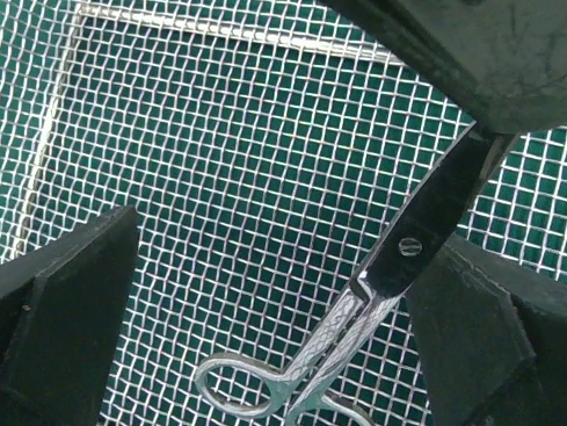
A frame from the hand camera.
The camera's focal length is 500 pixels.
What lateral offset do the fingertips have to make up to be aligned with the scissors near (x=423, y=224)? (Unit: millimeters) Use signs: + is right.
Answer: 31
